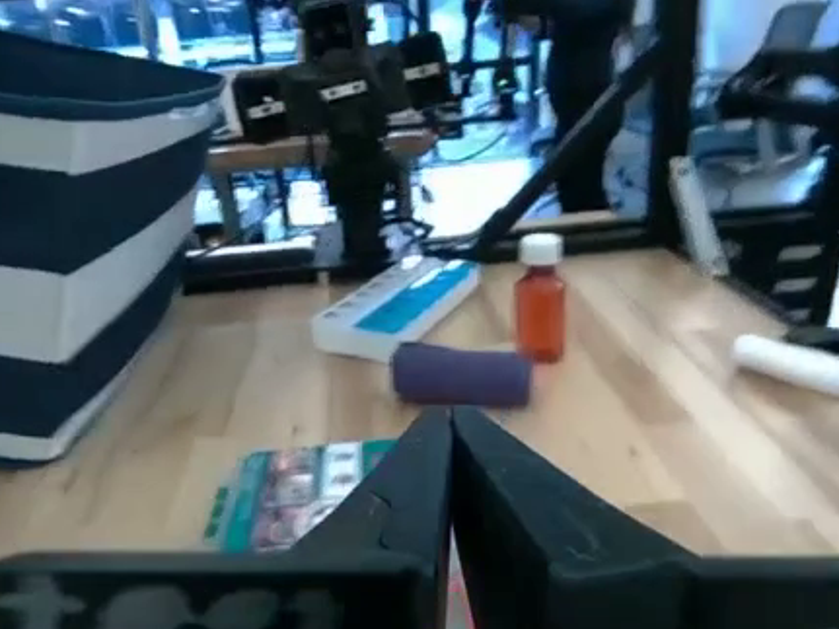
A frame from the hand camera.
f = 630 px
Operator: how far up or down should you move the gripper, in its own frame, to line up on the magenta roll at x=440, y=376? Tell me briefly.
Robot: The gripper should go 146 mm down.
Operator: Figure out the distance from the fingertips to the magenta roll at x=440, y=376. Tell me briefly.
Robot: It measures 375 mm.
